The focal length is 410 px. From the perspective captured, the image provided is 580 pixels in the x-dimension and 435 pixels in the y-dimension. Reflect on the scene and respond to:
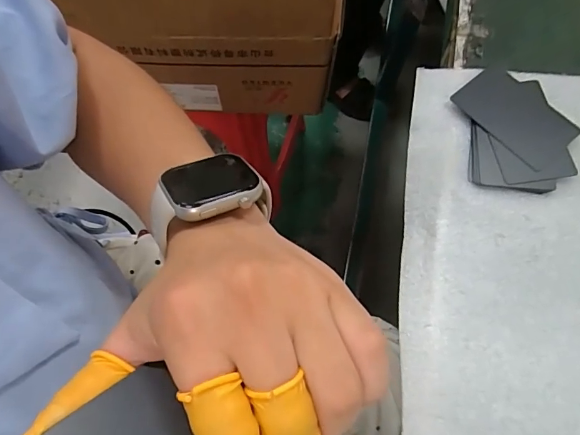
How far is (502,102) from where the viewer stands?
1.069 feet

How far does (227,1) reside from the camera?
504 millimetres

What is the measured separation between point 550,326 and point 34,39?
0.352m

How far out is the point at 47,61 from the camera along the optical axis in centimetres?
21.2

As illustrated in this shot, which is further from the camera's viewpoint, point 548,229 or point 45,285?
point 548,229

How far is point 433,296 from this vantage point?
11.00 inches

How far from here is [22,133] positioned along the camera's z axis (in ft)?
0.635

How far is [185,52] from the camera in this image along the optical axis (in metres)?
0.570

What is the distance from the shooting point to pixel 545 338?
268 mm

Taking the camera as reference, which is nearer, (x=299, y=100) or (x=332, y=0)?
(x=332, y=0)

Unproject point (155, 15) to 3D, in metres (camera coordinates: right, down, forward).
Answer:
(-0.172, -0.258, 0.517)

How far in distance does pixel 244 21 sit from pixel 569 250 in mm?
447

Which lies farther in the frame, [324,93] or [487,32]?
[324,93]

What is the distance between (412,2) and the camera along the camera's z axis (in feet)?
2.485

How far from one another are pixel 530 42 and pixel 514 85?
57 millimetres

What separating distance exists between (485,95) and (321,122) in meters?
0.914

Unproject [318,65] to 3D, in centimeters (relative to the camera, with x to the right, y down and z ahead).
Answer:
(4.1, -22.3, 59.8)

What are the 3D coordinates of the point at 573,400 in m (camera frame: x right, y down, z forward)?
(0.172, 0.111, 0.254)

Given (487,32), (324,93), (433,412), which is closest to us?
(433,412)

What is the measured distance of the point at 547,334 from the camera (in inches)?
10.59

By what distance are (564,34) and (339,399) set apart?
0.386 m

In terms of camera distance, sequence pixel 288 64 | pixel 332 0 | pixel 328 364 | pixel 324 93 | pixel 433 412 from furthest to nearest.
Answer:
pixel 324 93
pixel 288 64
pixel 332 0
pixel 433 412
pixel 328 364
